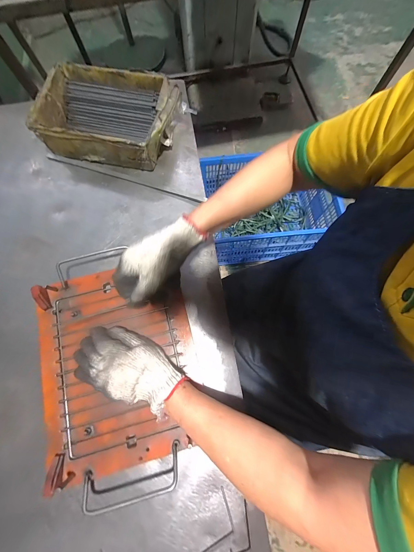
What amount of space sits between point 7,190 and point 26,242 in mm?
137

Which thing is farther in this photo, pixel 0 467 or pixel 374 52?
pixel 374 52

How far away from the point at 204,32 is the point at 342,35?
1191 millimetres

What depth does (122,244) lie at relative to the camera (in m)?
0.44

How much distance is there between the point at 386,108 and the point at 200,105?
1416 millimetres

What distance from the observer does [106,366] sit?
312mm

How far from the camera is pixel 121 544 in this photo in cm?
31.7

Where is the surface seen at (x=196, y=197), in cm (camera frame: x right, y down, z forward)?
(-2.1, -16.3, 46.4)

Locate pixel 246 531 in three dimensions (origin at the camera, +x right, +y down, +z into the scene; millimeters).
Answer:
(58, 372, 327)

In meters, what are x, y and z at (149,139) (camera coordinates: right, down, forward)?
(-0.106, -0.253, 0.415)

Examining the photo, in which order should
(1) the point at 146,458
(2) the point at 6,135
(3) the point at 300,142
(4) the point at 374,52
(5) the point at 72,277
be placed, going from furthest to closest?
(4) the point at 374,52 → (2) the point at 6,135 → (5) the point at 72,277 → (1) the point at 146,458 → (3) the point at 300,142

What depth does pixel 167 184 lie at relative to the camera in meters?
0.47

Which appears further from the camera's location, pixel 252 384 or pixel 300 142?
pixel 252 384

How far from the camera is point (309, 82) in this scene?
1.53 metres

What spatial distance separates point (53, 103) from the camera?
0.46 meters

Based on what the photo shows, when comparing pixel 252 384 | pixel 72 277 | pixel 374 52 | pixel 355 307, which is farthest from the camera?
pixel 374 52

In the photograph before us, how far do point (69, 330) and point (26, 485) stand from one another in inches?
9.14

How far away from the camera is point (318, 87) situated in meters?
1.46

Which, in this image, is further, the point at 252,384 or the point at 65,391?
the point at 252,384

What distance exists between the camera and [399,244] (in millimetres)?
198

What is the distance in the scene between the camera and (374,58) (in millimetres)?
1555

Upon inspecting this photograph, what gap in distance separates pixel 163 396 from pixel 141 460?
0.12m

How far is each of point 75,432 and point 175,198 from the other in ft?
1.42
